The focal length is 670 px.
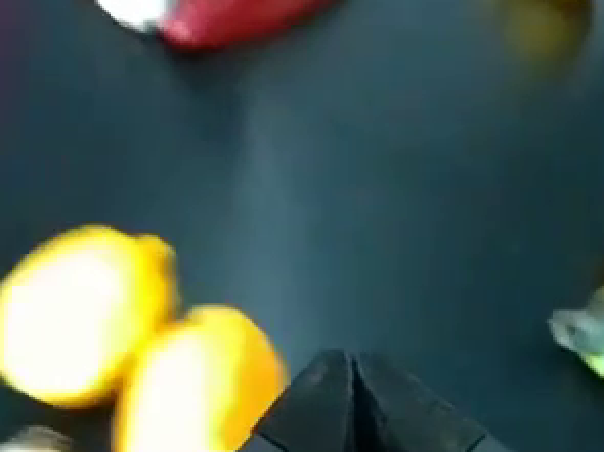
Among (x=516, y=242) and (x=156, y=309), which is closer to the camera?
(x=156, y=309)

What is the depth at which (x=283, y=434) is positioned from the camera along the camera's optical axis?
7.3 cm

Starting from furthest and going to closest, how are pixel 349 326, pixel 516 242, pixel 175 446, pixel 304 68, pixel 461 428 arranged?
1. pixel 304 68
2. pixel 516 242
3. pixel 349 326
4. pixel 175 446
5. pixel 461 428

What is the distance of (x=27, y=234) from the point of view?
277mm

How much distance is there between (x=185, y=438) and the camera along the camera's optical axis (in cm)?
19.9

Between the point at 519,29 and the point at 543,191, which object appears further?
the point at 519,29

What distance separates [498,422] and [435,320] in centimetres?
4.9

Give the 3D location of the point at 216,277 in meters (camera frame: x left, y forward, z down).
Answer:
(0.036, 0.279, 0.022)

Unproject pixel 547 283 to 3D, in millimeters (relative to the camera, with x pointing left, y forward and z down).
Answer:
(-111, 301, 26)

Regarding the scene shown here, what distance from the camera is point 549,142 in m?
0.345

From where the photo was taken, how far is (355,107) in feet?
1.113

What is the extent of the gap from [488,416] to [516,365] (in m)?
0.027

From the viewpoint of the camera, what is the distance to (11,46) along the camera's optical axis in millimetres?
329

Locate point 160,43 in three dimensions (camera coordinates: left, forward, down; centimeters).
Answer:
(7.2, 34.3, -9.2)

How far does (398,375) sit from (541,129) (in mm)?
287

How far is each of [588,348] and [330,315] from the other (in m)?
0.104

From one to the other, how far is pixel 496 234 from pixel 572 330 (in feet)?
0.205

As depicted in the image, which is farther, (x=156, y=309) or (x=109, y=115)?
(x=109, y=115)

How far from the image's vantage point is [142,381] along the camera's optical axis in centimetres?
21.5

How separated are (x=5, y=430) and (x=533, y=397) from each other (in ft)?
0.678

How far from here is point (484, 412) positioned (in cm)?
26.4

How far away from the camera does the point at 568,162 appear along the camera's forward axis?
13.37 inches

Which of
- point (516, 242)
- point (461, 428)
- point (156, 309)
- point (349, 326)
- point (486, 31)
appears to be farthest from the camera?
point (486, 31)
